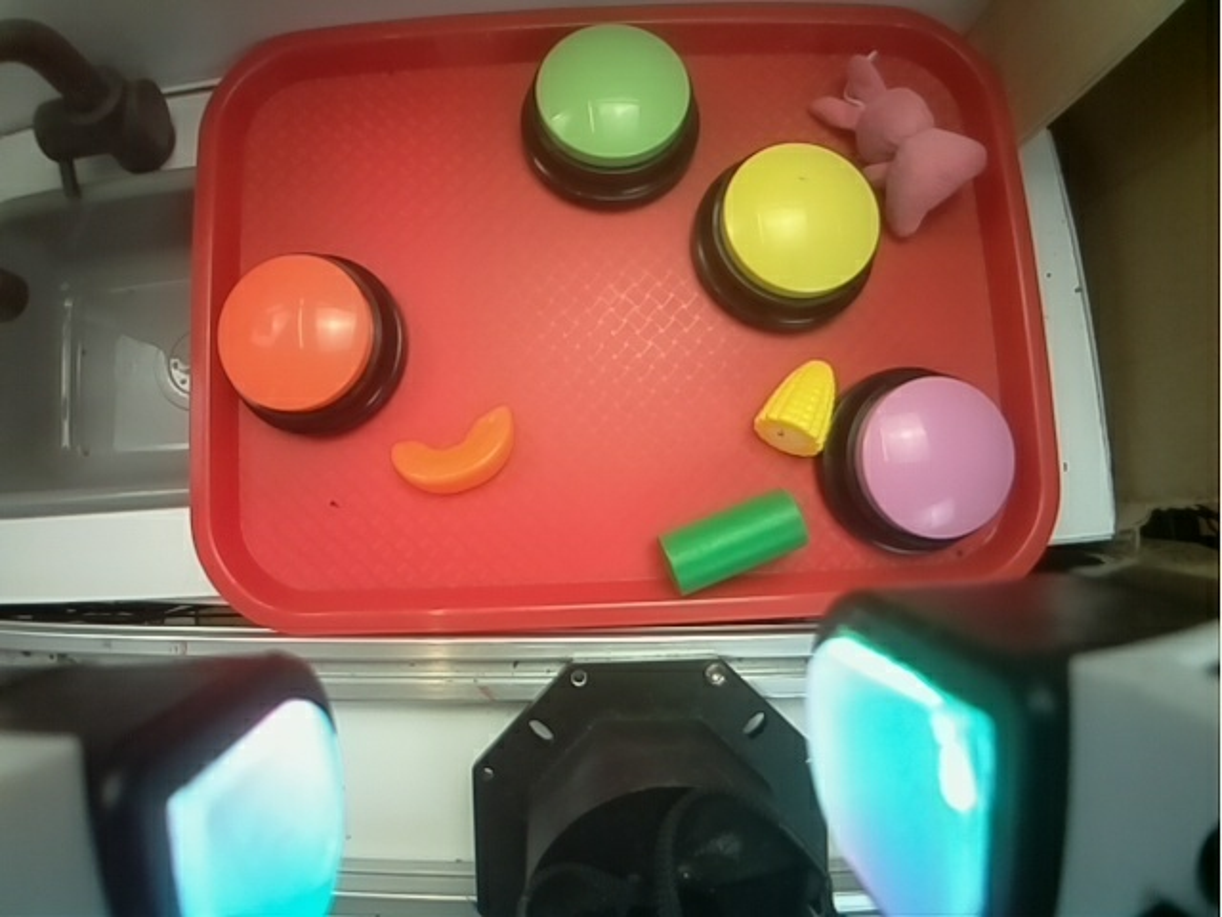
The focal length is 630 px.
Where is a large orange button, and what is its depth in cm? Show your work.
Location: (294, 335)
Endpoints: (295, 255), (295, 411)
Apparent size = 411 - 255 = 156 px
Actual size ≈ 6.9 cm
Distance from the camera = focal length · actual size / apparent size = 630 · 6.9 / 156 = 27.9 cm
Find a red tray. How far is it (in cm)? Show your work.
Location: (363, 144)
Endpoints: (193, 337), (1036, 298)
Apparent size = √((1036 - 193)² + (337 - 298)²) = 844 px
Actual size ≈ 40.4 cm
Distance from the camera = focal length · actual size / apparent size = 630 · 40.4 / 844 = 30.2 cm
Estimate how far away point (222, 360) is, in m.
0.270
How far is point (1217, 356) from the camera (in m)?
0.247
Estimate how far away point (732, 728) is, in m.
0.274
